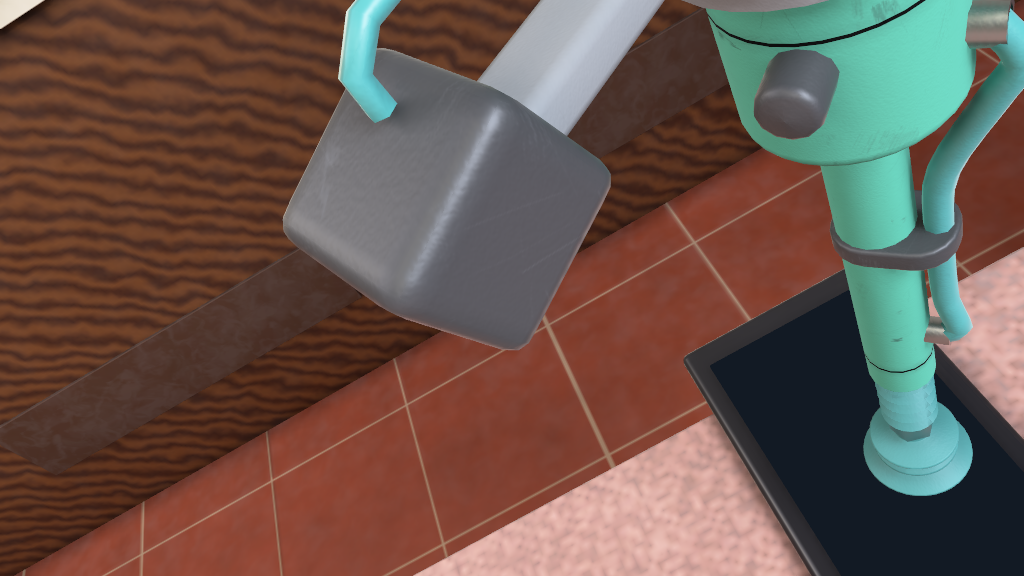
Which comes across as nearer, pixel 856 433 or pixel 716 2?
pixel 716 2

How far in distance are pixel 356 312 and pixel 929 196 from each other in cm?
141.3

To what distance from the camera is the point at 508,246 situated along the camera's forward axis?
8.5 centimetres

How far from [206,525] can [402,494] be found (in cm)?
43.0

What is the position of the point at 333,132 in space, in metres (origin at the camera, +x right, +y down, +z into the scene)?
(-0.019, -0.017, 0.090)

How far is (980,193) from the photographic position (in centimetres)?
131.6

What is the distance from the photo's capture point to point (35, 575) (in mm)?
1720

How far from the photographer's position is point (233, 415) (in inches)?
63.96

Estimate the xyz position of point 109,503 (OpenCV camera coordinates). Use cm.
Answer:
(-80.3, 43.0, 168.6)

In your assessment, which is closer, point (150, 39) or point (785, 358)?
point (785, 358)

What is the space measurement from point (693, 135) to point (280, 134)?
70.9cm

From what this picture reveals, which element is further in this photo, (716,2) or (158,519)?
(158,519)

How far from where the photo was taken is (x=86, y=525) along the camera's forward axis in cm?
170.9

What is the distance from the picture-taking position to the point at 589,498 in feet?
1.339

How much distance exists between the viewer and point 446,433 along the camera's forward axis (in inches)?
58.46

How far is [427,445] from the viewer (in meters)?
1.487

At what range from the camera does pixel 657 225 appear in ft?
5.131

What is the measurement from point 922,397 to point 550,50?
19.7 cm

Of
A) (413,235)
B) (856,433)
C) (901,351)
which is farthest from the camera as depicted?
(856,433)

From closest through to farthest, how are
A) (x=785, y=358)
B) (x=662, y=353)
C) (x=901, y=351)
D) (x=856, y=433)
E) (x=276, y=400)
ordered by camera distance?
(x=901, y=351), (x=856, y=433), (x=785, y=358), (x=662, y=353), (x=276, y=400)

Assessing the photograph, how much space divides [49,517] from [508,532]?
1577 millimetres

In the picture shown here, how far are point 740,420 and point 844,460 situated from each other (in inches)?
1.95

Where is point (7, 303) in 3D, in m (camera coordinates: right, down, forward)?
(-0.788, 0.024, 1.320)
